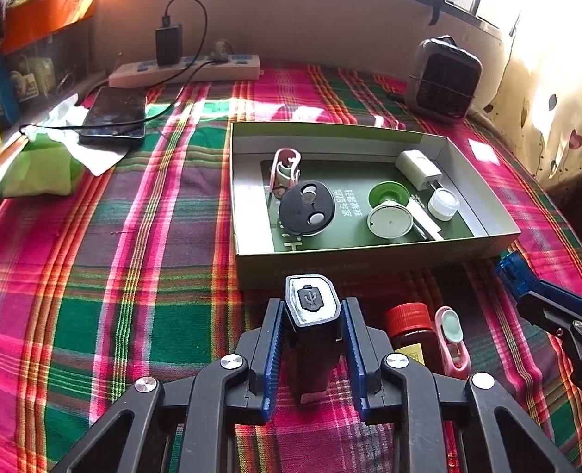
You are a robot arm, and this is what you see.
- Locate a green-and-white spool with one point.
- [387, 215]
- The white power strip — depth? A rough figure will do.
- 37cm
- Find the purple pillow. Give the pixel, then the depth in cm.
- I don't see a purple pillow.
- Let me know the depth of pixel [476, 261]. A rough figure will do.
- 21cm
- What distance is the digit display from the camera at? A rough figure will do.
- I'd need a view that shows the digit display, and this one doesn't.
